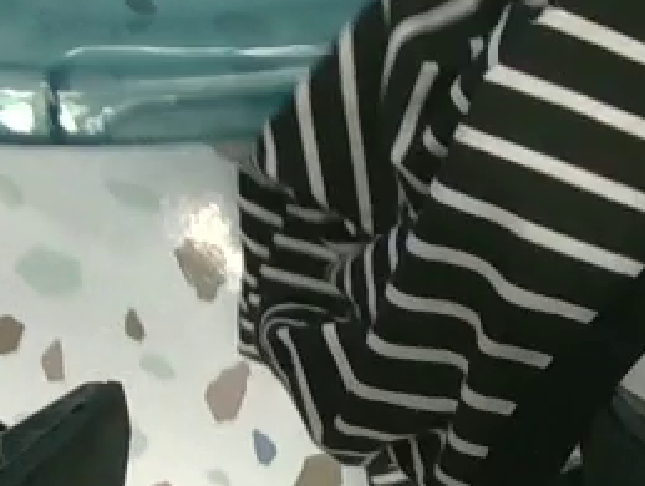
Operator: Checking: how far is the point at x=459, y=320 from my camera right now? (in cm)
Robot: 16.7
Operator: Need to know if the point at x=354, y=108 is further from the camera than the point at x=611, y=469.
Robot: Yes
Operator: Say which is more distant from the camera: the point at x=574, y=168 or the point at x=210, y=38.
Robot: point at x=210, y=38
